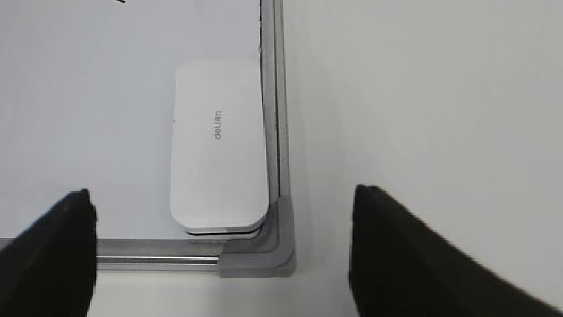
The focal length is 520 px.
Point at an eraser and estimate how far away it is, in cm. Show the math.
Location: (218, 144)
Endpoints: (171, 147), (265, 143)
Span in pixels = √((265 − 171)² + (147 − 143)²) = 94 px
True span ≈ 6.3 cm
Depth = focal length × true span / span in pixels = 520 × 6.3 / 94 = 34.9 cm
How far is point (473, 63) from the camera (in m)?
0.41
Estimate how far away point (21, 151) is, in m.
0.38
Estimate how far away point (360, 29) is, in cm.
43.8
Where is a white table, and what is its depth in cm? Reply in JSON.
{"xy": [414, 37], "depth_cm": 42.9}
